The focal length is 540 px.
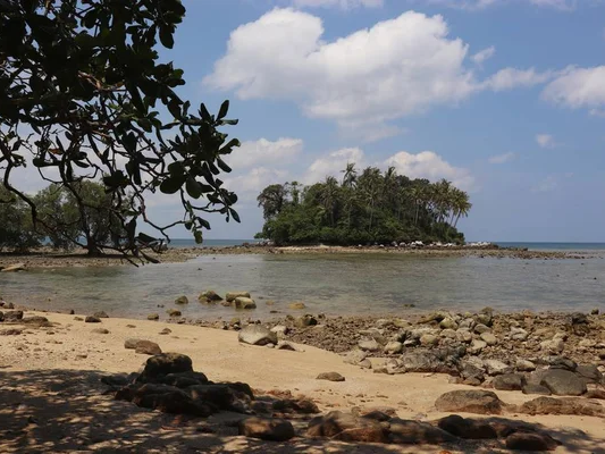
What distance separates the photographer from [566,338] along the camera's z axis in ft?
45.9

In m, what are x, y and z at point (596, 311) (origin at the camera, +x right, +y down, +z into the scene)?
(10.57, 3.04, 19.38)

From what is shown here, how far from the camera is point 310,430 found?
17.2 ft

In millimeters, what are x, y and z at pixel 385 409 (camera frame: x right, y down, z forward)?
(1055, 2319, 6883)

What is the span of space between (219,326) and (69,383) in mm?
9236

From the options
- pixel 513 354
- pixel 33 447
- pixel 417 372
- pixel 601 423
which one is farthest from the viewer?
pixel 513 354

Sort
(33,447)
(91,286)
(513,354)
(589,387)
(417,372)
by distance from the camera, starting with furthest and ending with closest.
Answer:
(91,286), (513,354), (417,372), (589,387), (33,447)

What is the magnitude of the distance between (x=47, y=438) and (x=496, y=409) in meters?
5.10

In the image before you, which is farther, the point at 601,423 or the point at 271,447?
the point at 601,423

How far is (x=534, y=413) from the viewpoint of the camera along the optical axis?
21.8 feet

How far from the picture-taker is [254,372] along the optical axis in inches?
367

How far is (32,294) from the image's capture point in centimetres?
2285

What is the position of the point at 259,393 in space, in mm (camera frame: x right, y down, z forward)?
(-615, 2374, 7731)

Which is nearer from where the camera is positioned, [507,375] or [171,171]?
[171,171]

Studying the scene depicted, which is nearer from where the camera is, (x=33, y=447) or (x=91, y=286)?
(x=33, y=447)

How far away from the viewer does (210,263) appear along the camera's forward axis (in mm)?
49376

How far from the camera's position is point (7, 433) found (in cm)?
469

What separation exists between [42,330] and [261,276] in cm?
2465

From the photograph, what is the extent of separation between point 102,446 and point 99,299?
1877 centimetres

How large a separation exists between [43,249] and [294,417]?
62.4 m

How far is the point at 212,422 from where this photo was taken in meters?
5.38

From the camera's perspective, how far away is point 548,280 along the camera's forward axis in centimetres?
3435

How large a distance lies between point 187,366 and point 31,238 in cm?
5409
